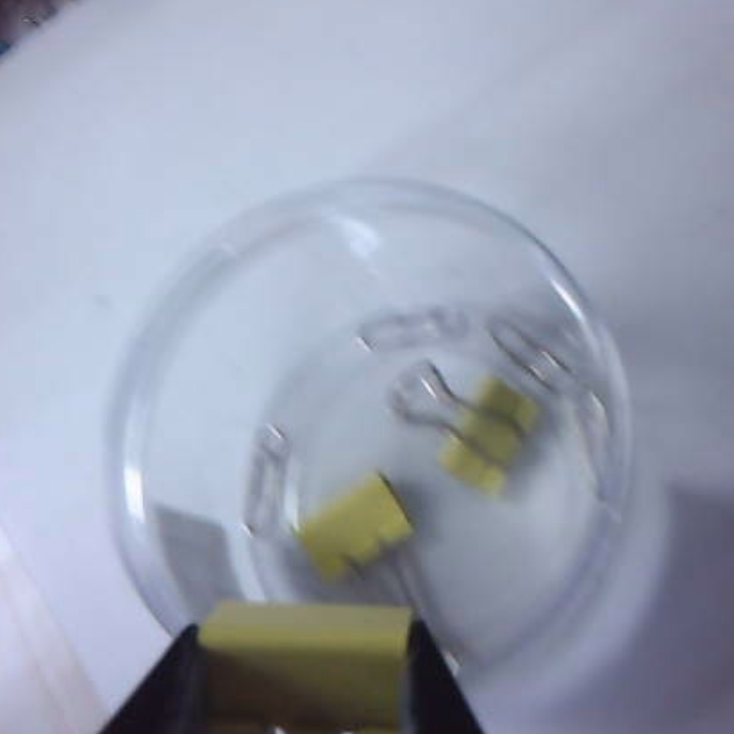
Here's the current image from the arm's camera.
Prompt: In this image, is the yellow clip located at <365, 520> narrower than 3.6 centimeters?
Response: yes

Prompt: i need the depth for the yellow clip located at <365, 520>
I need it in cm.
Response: 20

